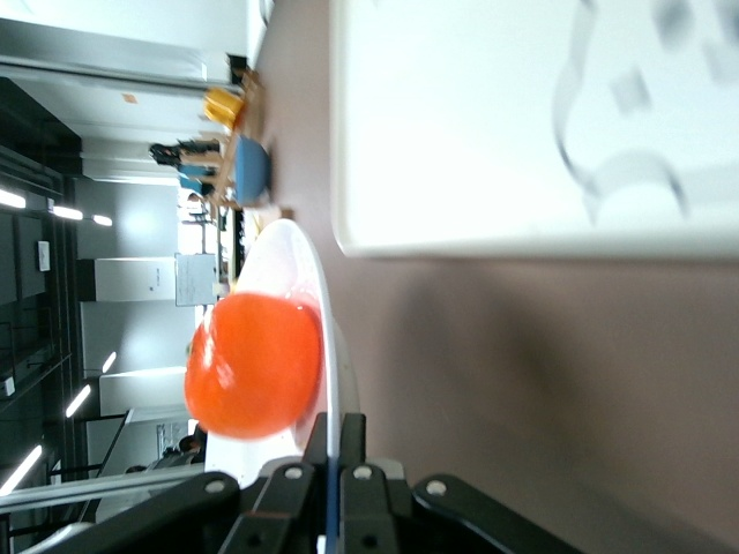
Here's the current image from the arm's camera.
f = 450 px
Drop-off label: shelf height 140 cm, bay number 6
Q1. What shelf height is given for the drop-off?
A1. 140 cm

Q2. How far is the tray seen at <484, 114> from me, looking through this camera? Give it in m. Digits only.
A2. 0.196

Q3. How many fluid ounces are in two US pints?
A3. 32 fluid ounces

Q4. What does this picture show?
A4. A sideways view from a gripper holding the rim of a white dish with a shiny orange-red object in it, on a brown table in a large room.

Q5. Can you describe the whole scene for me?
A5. The view is turned on its side, with black gripper fingers pinching the edge of a pale dish that holds a glossy rounded object. A white surface with rounded corners lies on the brown tabletop. Behind them is a room with pale walls, a dark ceiling and bright strip lights.

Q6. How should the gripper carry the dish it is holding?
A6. Keep it level and move slowly.

